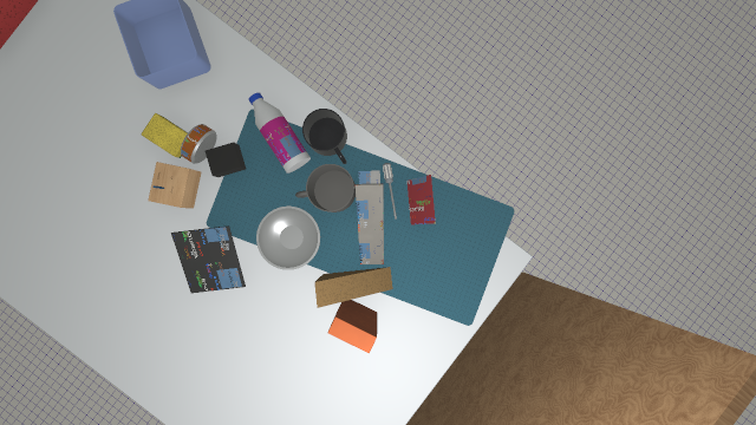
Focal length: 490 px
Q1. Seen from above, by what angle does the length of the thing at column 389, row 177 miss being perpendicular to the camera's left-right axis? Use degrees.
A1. 9°

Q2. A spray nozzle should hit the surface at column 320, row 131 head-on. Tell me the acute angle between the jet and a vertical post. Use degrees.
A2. 0°

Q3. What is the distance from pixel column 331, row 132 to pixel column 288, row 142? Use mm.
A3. 107 mm

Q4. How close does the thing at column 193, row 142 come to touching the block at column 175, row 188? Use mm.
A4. 13 mm

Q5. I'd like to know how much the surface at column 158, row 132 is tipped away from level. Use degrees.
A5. 0°

